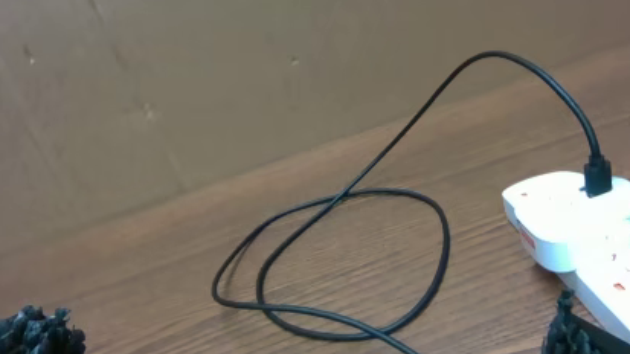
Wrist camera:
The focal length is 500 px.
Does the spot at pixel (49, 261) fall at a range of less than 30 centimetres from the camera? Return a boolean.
False
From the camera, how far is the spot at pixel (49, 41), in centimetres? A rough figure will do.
57 centimetres.
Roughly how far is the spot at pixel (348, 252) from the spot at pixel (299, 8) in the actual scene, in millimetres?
301 millimetres.
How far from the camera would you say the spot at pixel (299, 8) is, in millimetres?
571 millimetres.
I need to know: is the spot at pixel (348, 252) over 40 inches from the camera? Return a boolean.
False
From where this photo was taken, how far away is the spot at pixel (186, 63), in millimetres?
588 millimetres.
